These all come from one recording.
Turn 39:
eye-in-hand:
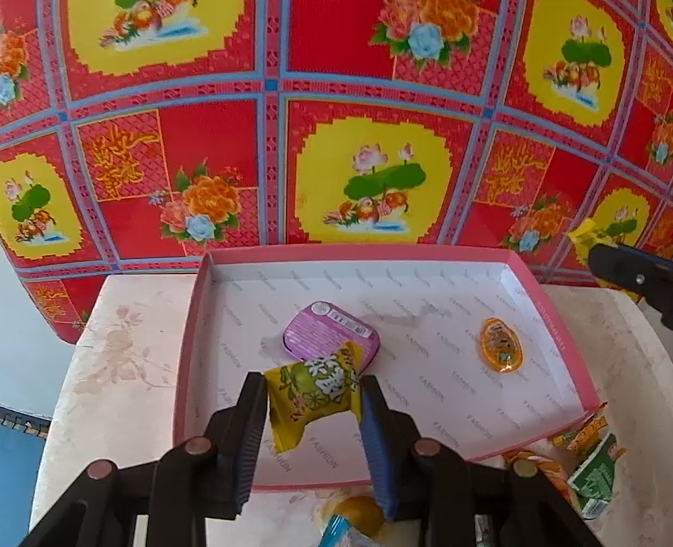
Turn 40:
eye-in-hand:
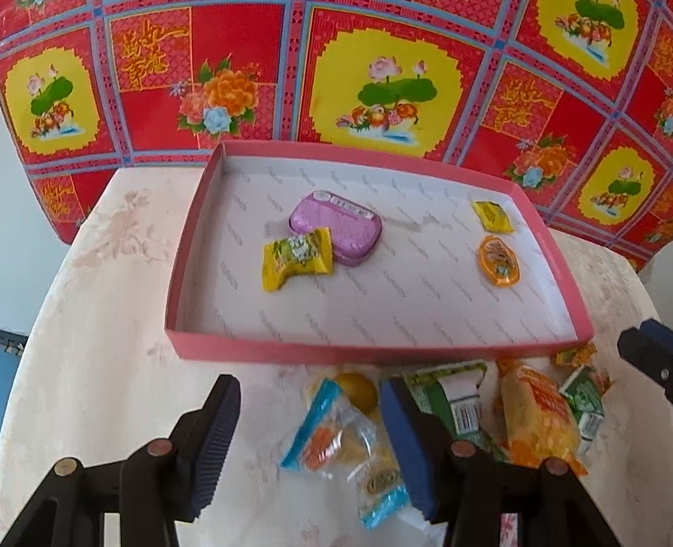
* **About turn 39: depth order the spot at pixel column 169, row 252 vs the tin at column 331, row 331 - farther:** spot at pixel column 169, row 252
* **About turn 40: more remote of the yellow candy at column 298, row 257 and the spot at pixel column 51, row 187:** spot at pixel column 51, row 187
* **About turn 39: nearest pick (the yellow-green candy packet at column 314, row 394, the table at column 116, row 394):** yellow-green candy packet
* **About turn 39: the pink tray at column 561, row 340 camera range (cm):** 22.2
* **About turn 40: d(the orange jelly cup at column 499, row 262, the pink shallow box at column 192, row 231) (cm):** 21.2
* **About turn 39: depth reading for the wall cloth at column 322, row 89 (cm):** 18.1
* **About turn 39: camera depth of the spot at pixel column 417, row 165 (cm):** 22.4
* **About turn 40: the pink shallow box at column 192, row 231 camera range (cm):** 18.3
